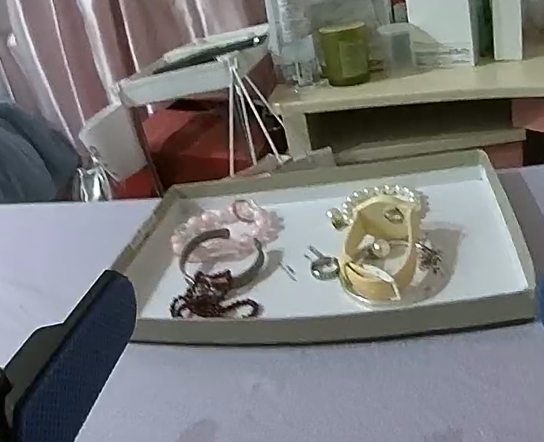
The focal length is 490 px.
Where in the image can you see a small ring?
(323, 269)

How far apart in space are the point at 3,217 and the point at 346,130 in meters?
0.561

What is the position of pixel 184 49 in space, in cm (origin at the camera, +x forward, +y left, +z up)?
(93.9, 18.4, 34.1)

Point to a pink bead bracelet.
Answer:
[231,220]

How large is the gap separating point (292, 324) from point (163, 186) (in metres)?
0.624

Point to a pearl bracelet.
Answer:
[383, 191]

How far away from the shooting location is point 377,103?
697mm

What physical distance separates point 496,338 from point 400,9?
0.652m

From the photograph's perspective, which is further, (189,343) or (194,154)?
(194,154)

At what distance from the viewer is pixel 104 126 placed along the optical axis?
0.736 m

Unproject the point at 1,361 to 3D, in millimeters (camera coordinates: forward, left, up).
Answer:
(337, 216, -120)

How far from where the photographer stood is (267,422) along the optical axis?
0.251 m

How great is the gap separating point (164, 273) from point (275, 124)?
0.438 m

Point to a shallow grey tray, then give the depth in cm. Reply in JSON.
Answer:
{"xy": [333, 330], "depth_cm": 28.0}

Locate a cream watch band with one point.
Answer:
[380, 259]

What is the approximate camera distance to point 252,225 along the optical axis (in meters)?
0.432

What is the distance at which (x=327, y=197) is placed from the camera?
44.2 centimetres

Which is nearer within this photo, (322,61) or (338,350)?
(338,350)

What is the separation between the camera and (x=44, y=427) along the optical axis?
2.98 inches

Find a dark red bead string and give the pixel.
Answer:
(214,303)

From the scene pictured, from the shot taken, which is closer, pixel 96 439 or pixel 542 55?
pixel 96 439

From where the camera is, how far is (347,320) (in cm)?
27.2

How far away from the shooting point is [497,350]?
247 mm
